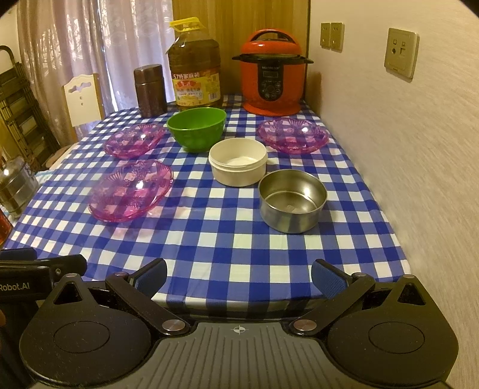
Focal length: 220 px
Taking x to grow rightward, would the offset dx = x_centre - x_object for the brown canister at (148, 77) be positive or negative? positive
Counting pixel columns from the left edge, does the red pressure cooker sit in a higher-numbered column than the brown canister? yes
